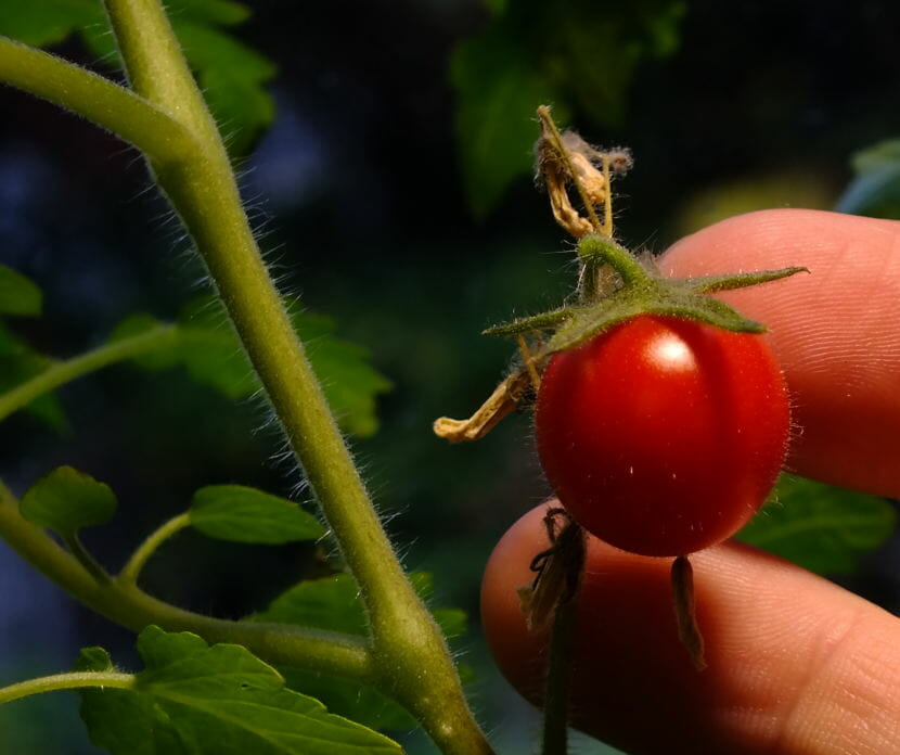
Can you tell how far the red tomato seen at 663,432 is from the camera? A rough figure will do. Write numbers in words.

twelve centimetres

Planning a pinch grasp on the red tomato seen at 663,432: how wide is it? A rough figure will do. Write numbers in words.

two centimetres

